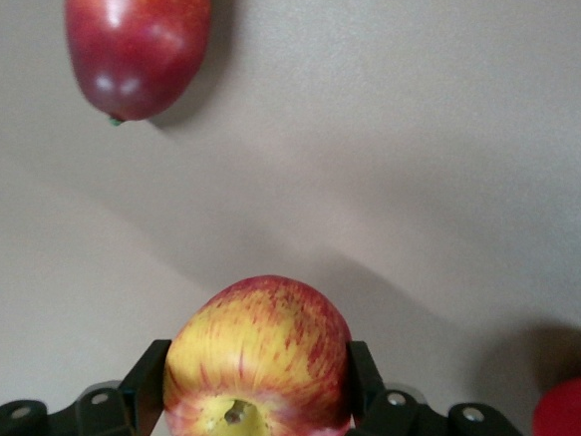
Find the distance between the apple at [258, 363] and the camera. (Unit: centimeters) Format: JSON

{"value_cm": 12}

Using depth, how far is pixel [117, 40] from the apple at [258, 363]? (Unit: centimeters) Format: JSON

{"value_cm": 15}

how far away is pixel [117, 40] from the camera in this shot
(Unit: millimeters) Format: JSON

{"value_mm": 166}

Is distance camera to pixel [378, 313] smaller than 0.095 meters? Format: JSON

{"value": false}

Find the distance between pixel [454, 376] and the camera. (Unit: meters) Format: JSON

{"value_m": 0.23}

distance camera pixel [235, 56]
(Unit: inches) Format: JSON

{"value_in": 8}

